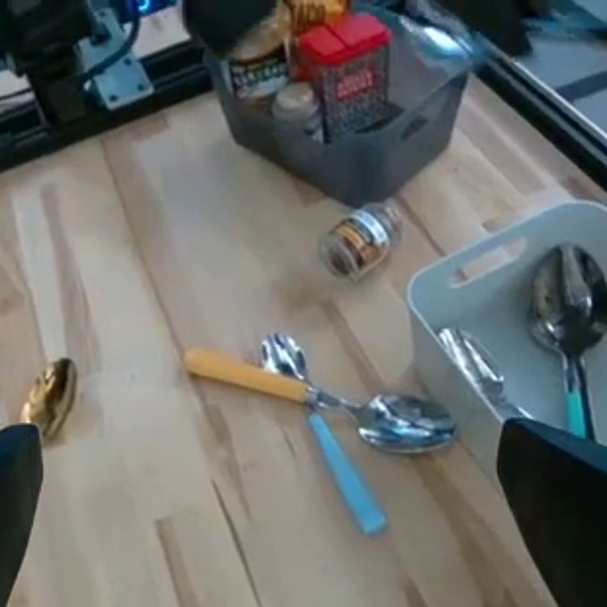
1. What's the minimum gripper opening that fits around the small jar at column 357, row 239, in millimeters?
40 millimeters
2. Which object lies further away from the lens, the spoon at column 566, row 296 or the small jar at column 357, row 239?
the small jar
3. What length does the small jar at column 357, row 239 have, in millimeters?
63 millimeters
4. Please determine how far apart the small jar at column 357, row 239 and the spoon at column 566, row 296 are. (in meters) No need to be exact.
0.14 meters
